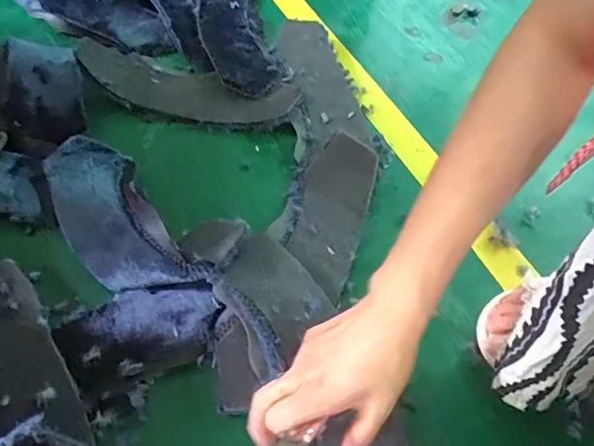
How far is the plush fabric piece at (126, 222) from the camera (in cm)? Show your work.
Endpoints: (71, 136), (179, 283)
True size: about 18.6 cm
Apparent size = sqrt((179 - 71)^2 + (283 - 136)^2) = 182 px
Focal length: about 500 px
Depth = focal length * true size / apparent size = 500 * 18.6 / 182 = 51.1 cm
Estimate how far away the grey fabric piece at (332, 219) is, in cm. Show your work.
Endpoints: (351, 136), (312, 277)
True size: about 15.6 cm
Apparent size = sqrt((351 - 312)^2 + (277 - 136)^2) = 146 px
Depth = focal length * true size / apparent size = 500 * 15.6 / 146 = 53.4 cm
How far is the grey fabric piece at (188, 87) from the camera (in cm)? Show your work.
Endpoints: (76, 53), (296, 102)
True size: about 28.6 cm
Apparent size = sqrt((296 - 76)^2 + (102 - 53)^2) = 225 px
Depth = focal length * true size / apparent size = 500 * 28.6 / 225 = 63.6 cm
